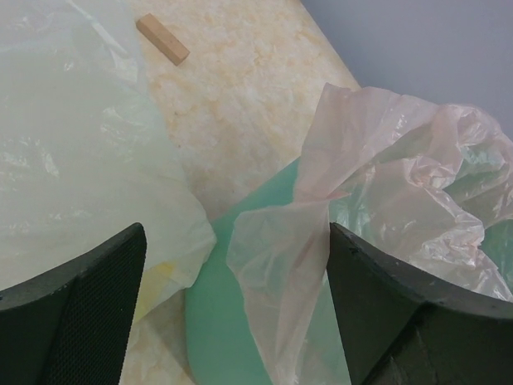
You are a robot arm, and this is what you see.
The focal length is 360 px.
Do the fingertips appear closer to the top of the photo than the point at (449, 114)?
no
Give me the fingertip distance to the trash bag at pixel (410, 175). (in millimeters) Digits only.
88
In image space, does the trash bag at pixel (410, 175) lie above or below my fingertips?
above
